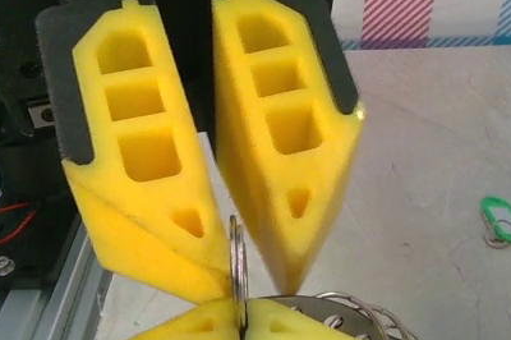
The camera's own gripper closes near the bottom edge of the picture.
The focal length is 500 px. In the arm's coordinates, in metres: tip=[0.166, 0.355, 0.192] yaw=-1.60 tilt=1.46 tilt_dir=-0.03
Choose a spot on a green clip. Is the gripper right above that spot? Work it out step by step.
Green clip: at (505, 226)
Going straight down, the gripper lands at: (242, 327)
Offset right in the image: about 0.185 m
Offset up in the image: about 0.204 m
Image right, in the arm's axes = (cos(yaw), sin(yaw)) = (cos(-1.60), sin(-1.60)) = (-0.029, -1.000)
Image up, in the arm's axes = (-sin(yaw), cos(yaw)) = (1.000, -0.029)
Move = offset right * image right + offset up * image up = 0.185 * (-0.029, -1.000) + 0.204 * (1.000, -0.029) = (0.199, -0.191) m
New position = tip + move = (0.166, 0.355) + (0.199, -0.191) = (0.365, 0.164) m
Length of the move = sqrt(0.199^2 + (-0.191)^2) = 0.276 m
Lined up (within 0.02 m)? 0.276 >= 0.02, so no
